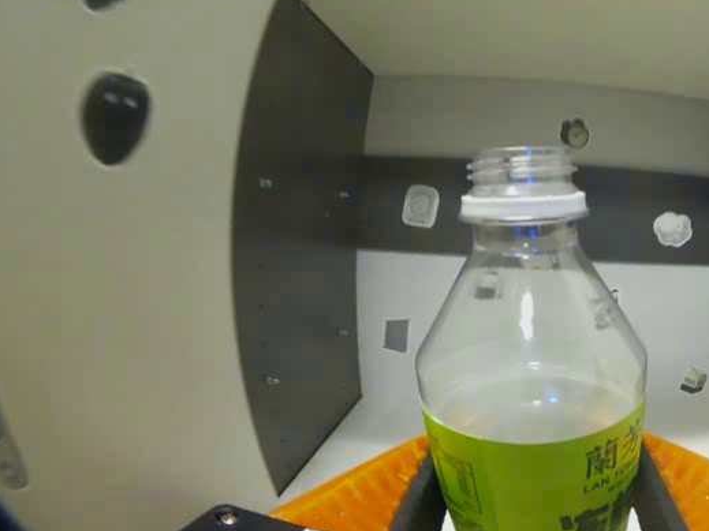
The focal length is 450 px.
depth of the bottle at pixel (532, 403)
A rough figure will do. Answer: Approximately 4 inches.
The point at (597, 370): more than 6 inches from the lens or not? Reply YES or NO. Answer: NO.
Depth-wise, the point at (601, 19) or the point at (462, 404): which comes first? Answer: The point at (462, 404).
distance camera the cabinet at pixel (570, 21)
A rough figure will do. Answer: Approximately 10 inches.
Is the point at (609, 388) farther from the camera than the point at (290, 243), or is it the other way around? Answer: The point at (290, 243).
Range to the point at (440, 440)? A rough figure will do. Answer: Approximately 4 inches.
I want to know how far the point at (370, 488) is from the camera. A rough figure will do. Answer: Approximately 4 inches.
